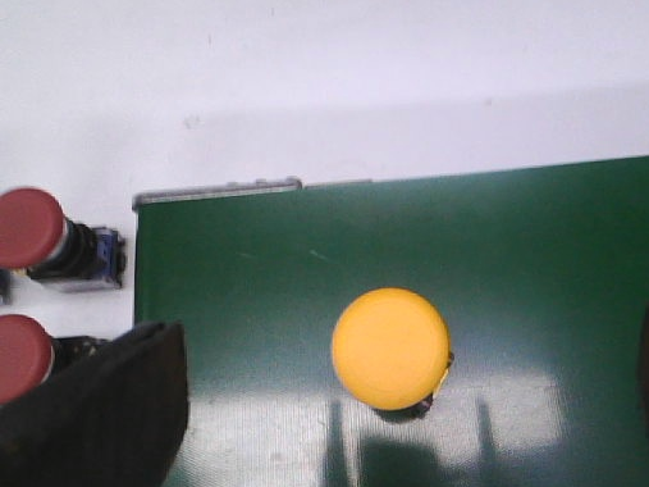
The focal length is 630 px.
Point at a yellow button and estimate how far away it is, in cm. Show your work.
Position in the image: (391, 349)
Edge pixels: (362, 403), (421, 296)
Size in pixels = sqrt((421 - 362)**2 + (403 - 296)**2) = 122 px
Real size ~ 3.6 cm
Distance = focal length * real size / size in pixels = 630 * 3.6 / 122 = 18.6 cm
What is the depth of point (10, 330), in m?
0.266
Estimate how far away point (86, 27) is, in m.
0.398
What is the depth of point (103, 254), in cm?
32.3
